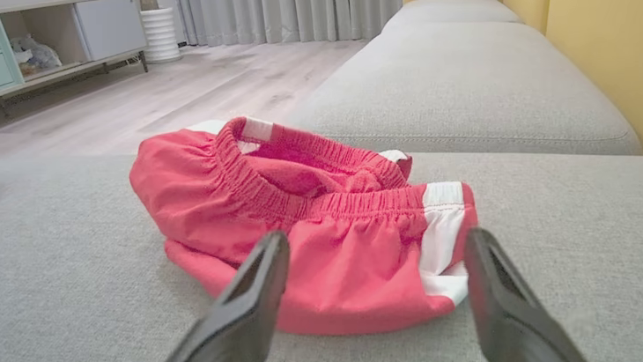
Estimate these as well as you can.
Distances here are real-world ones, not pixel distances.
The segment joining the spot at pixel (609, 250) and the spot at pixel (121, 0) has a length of 123 in.
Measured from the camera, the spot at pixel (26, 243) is 14 in away.
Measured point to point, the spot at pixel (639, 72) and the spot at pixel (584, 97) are 4 in apart.
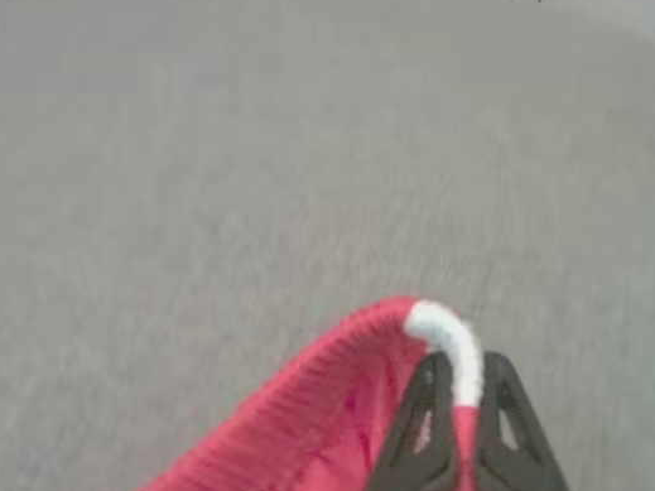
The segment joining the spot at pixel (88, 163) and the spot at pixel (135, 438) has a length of 5 in.
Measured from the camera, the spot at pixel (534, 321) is 10 in away.
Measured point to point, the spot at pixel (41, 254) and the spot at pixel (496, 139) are 8 in apart.
